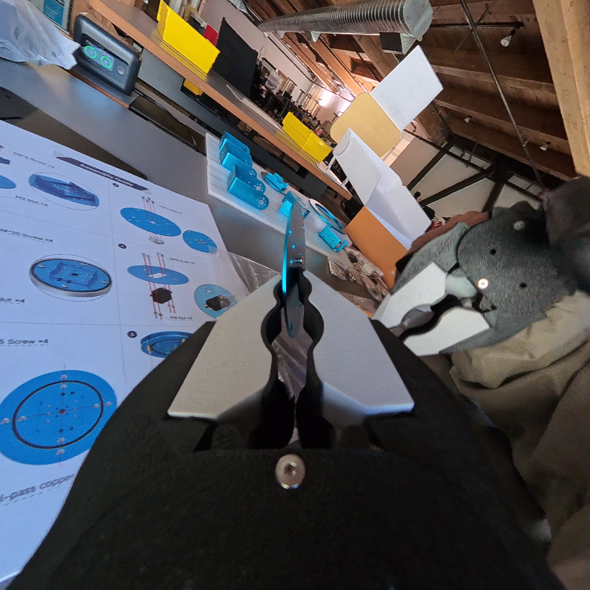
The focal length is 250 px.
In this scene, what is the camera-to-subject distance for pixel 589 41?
231.1cm

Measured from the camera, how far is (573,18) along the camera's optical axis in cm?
216.1

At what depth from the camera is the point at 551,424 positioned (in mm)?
294

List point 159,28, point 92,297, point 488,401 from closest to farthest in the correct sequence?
point 92,297
point 488,401
point 159,28

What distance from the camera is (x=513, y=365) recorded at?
0.300m

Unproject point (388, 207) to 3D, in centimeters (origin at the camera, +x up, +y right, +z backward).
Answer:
(33.6, 36.3, -95.7)

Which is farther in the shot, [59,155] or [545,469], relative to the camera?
[545,469]

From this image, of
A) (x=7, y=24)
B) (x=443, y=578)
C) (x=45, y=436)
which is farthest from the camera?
(x=7, y=24)

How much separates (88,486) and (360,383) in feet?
0.214

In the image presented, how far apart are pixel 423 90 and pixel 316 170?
574 millimetres

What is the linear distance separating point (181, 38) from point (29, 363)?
1.449 metres

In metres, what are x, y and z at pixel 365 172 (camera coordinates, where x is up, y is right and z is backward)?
(0.350, 0.204, -0.715)

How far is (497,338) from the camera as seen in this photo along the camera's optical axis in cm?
18.5

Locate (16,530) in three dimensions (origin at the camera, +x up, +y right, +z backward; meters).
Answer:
(-0.078, -0.092, -0.084)

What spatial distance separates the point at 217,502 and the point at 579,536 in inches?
14.76

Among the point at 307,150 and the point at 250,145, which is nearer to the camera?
the point at 250,145

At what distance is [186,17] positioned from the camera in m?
3.554

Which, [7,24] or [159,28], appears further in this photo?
[159,28]

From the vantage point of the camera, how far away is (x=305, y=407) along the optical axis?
7.49 inches

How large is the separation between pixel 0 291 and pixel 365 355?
0.174 meters

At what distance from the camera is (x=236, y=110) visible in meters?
1.032

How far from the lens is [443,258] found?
18.5 cm

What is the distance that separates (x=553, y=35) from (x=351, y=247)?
364.3 cm
